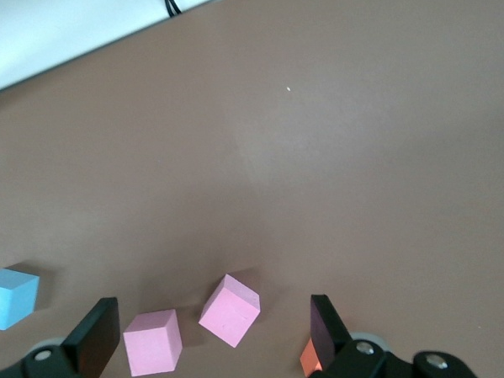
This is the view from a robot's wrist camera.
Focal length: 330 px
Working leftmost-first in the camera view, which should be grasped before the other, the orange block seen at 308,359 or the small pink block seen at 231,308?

The small pink block.

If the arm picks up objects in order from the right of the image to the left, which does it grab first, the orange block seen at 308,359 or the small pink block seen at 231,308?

The orange block.

